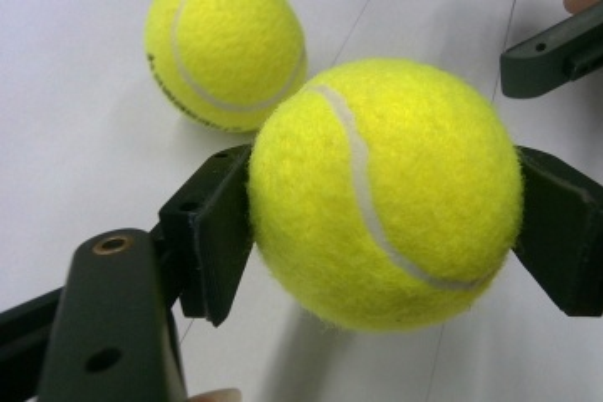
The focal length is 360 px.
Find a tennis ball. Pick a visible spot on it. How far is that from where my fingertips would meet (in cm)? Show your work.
Where the fingertips would meet: at (371, 185), depth ≈ 10.8 cm
Tennis ball: at (386, 186), depth ≈ 5.9 cm
Ahead = object depth - fingertip depth = 5.9 - 10.8 = -4.9 cm
Right of the fingertips ≈ 0.0 cm
Down from the fingertips ≈ 0.2 cm
Total distance = sqrt(ahead^2 + right^2 + down^2) = sqrt((-4.9)^2 + 0.0^2 + 0.2^2) = 4.9 cm
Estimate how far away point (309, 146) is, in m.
0.062
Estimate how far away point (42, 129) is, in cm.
17.1
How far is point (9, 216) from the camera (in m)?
0.150
